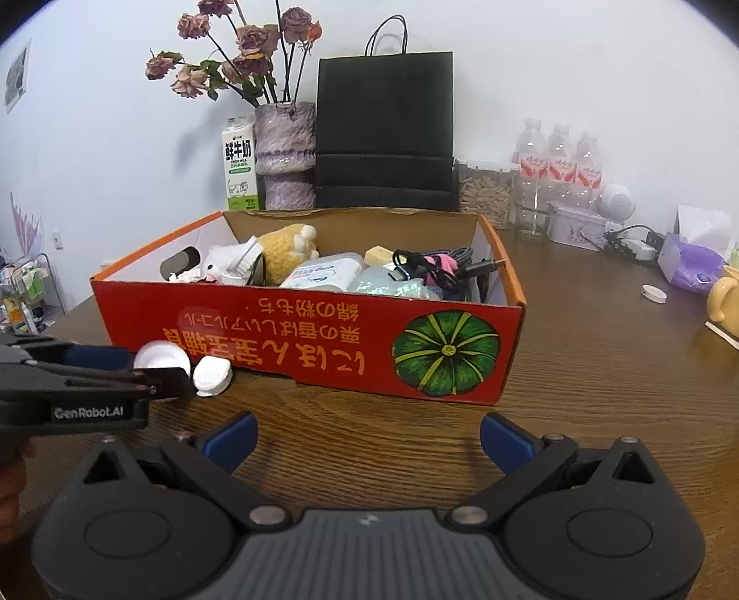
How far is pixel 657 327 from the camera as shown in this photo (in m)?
0.287

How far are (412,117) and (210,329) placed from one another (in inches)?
19.89

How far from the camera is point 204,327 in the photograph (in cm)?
21.2

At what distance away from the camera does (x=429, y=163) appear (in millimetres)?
539

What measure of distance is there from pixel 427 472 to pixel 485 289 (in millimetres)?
157

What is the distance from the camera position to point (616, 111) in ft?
1.507

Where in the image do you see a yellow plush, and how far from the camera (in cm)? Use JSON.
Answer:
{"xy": [287, 252], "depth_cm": 31.8}

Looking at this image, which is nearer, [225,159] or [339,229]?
[339,229]

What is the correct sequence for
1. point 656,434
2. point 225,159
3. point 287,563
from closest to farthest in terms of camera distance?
point 287,563, point 656,434, point 225,159

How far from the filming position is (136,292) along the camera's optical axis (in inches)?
8.16

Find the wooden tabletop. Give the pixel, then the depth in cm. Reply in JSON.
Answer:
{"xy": [577, 369], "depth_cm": 23.3}

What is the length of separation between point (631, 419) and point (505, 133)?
0.608 metres

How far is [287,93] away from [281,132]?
0.081 metres

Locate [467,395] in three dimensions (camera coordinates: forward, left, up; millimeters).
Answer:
(201, -59, -38)

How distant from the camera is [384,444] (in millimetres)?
183

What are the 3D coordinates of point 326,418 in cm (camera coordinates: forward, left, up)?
(20.0, 2.6, -5.0)

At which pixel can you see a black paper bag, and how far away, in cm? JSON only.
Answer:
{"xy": [384, 124], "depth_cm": 52.5}

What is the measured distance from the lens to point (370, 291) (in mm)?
198

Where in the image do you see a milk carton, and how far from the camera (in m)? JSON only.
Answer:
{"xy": [239, 161], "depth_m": 0.630}

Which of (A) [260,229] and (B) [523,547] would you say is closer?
(B) [523,547]

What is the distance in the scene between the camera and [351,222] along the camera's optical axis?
0.384 meters
